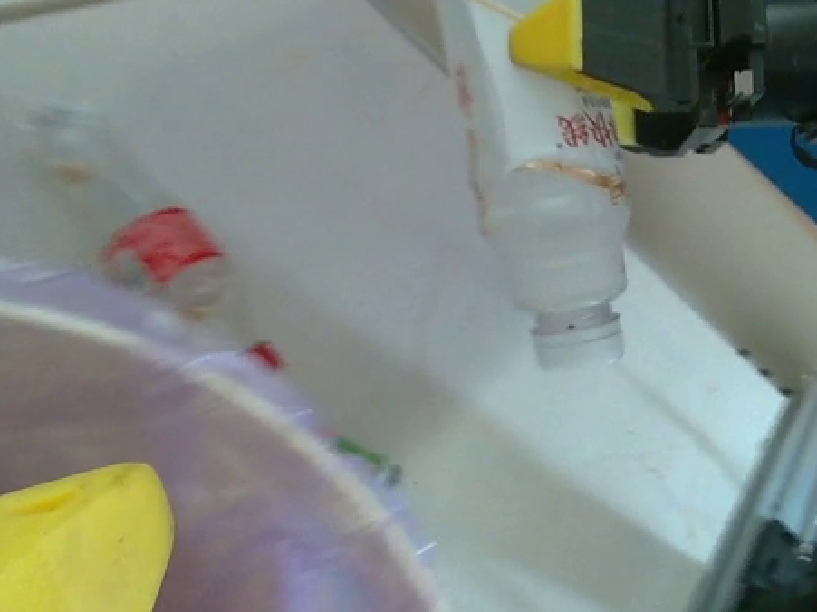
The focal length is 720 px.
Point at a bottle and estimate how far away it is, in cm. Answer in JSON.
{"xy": [540, 136], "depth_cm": 29.4}
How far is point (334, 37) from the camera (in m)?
0.74
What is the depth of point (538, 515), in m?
0.52
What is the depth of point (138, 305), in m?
0.18
